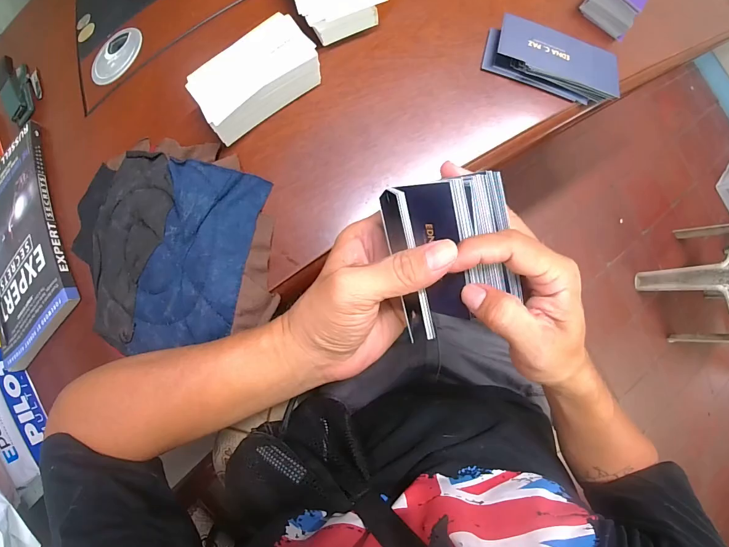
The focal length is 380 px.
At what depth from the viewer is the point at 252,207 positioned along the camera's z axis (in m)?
0.267

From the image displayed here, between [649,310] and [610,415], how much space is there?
107.5 centimetres

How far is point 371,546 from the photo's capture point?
0.199 metres

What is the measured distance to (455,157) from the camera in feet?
0.888

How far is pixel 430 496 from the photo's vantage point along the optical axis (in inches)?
9.25

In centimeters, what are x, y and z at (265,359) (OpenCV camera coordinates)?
(-6.2, 5.3, 22.5)

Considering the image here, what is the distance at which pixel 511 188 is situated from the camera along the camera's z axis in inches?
41.14

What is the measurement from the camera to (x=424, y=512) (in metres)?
0.225

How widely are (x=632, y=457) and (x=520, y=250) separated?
0.251 metres

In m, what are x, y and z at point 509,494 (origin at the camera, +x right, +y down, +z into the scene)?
(0.099, 0.168, 0.232)

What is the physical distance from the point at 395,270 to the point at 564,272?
0.102 m

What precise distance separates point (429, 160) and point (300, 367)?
17.4cm

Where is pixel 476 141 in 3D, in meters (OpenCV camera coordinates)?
(0.084, -0.103, 0.271)

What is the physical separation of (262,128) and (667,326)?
1368 millimetres

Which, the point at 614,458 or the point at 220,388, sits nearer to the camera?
the point at 220,388

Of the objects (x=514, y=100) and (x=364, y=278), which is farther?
(x=514, y=100)

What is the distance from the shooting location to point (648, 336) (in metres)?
1.002

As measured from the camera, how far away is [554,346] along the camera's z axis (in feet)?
0.640

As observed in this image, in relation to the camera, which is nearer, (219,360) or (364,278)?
(364,278)

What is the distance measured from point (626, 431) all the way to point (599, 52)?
34.8cm

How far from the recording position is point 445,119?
0.271 metres
